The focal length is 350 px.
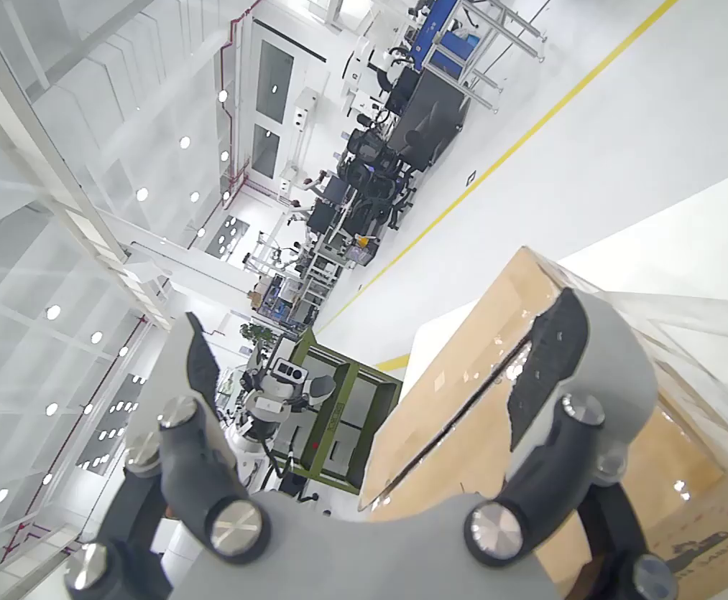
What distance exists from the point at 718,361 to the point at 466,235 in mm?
2356

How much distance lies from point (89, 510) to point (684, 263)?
7.776 metres

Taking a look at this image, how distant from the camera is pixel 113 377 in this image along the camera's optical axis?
612.1cm

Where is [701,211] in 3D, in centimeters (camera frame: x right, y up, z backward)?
(35.8, 9.4, -32.0)

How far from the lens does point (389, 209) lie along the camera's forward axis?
4336 millimetres

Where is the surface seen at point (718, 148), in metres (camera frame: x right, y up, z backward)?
(1.165, 0.501, -0.964)

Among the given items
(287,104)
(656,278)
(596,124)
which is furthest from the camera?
(287,104)

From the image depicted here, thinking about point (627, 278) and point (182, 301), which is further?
point (182, 301)

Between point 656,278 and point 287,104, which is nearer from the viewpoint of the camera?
point 656,278

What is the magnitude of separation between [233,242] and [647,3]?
5.970 metres

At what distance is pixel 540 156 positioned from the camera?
2.031 metres

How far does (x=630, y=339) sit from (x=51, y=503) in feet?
26.115

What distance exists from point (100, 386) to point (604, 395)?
304.76 inches

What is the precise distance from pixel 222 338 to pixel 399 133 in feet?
14.678

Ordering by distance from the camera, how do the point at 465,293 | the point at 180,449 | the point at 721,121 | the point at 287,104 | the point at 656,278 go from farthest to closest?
the point at 287,104
the point at 465,293
the point at 721,121
the point at 656,278
the point at 180,449

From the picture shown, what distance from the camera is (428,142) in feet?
12.454

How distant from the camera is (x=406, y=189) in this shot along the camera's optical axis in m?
4.293

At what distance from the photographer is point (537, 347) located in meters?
0.093

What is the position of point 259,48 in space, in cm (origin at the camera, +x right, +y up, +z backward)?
(-174.3, 412.2, -544.8)

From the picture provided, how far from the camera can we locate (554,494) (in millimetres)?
60

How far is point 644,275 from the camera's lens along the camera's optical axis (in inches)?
14.23

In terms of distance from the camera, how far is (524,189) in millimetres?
2043

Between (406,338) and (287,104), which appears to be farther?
(287,104)
